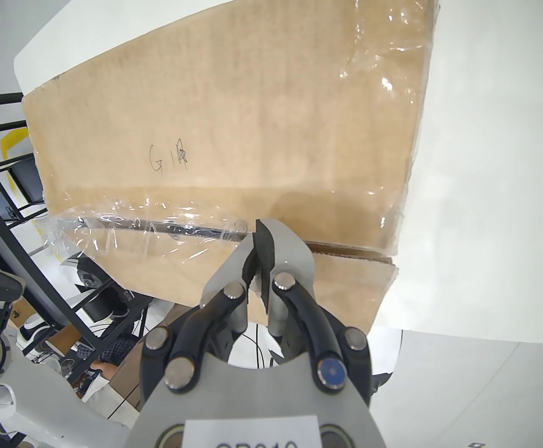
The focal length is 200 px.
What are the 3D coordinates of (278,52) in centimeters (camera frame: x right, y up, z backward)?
(0.5, 7.7, -8.6)

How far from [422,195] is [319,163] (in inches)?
9.04

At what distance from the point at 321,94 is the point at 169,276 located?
19.7 centimetres

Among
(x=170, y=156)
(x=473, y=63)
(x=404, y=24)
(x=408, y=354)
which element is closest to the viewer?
(x=404, y=24)

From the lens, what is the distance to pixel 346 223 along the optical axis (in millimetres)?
109

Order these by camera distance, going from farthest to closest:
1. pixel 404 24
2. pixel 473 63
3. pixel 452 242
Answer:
1. pixel 452 242
2. pixel 473 63
3. pixel 404 24

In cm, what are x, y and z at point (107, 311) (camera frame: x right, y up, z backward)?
(-95.5, -51.1, -120.9)

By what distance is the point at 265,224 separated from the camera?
0.351 feet

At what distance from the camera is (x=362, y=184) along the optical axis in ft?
0.318

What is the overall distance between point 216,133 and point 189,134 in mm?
19

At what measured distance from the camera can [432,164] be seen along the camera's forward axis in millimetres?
231

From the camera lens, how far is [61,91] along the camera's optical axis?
5.71 inches

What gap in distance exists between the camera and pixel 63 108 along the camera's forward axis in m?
0.147

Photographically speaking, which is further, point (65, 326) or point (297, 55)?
point (65, 326)

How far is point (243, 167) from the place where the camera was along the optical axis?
0.116m

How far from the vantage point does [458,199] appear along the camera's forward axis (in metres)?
0.239

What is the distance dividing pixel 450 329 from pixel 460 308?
0.049m

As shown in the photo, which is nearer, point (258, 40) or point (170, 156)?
point (258, 40)

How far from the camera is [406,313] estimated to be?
1.113 ft

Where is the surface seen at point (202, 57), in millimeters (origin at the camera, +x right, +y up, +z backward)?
(-34, 89, -103)

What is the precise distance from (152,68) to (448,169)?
304 mm

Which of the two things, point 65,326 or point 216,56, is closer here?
point 216,56

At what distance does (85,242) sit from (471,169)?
1.407 feet
